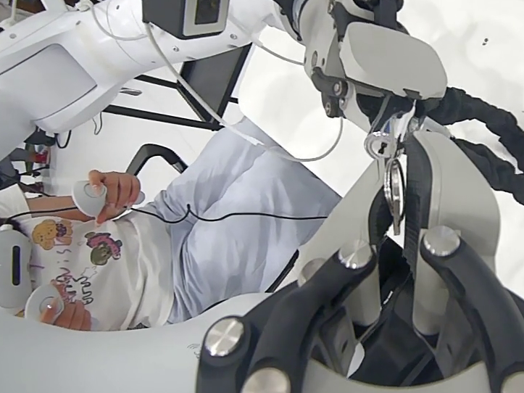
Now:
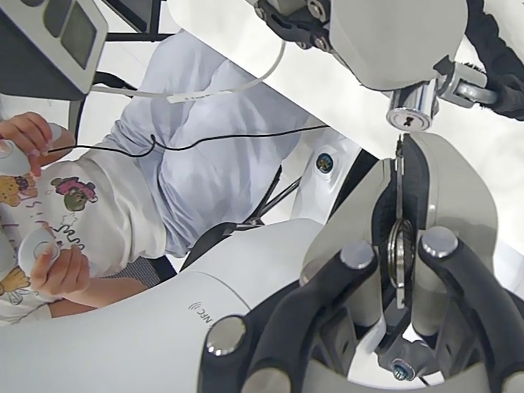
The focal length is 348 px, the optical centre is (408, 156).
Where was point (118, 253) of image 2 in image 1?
[122, 314]
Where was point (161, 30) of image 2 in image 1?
[222, 122]
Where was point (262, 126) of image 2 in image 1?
[288, 209]
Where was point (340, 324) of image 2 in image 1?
on the gripper
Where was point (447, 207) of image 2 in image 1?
moved
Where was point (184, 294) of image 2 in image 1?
[186, 336]
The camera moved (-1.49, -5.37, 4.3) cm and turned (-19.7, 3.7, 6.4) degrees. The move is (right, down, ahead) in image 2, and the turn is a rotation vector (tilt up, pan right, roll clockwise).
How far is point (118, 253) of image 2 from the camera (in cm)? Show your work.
Same point in image 1: (122, 314)
Lens distortion: too large to triangulate
Estimated depth ≈ 72.8 cm
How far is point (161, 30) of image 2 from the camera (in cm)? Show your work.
Same point in image 1: (222, 122)
Lens distortion: too large to triangulate
Estimated depth ≈ 99.5 cm
